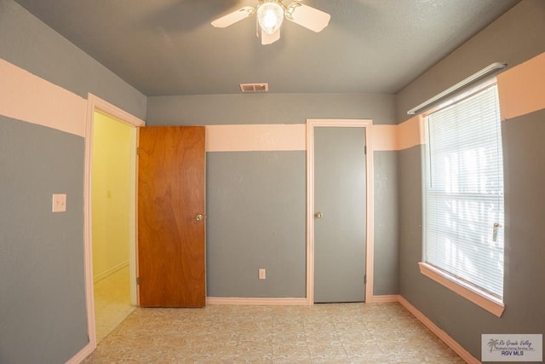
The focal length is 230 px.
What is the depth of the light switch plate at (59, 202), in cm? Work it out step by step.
Opposite edges: (59, 193), (59, 212)
Actual span ≈ 12.7 cm
Span in the image = 212 - 193 = 19 px
Depth = focal length * actual span / span in the image = 230 * 12.7 / 19 = 153.7 cm
